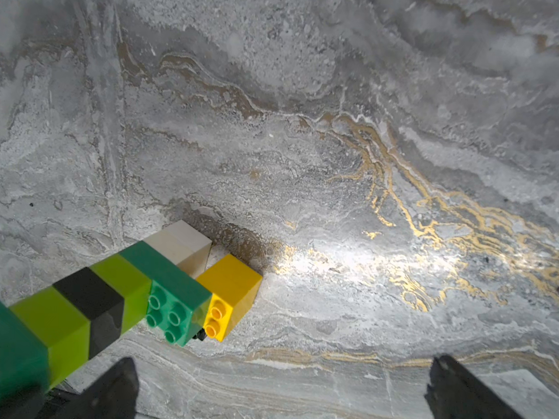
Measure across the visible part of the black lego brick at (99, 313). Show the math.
Real size ≈ 4.2 cm
Endpoints: (78, 271), (113, 341)
Apparent size = √((113 − 78)² + (341 − 271)²) = 78 px
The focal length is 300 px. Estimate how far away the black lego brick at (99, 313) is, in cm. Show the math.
Distance from the camera = focal length × real size / apparent size = 300 × 4.2 / 78 = 16.2 cm
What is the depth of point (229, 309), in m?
0.19
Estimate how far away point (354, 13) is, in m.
0.15
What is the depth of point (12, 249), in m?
0.37
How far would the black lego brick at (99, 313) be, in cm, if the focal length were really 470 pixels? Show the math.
Distance from the camera = focal length × real size / apparent size = 470 × 4.2 / 78 = 25.3 cm
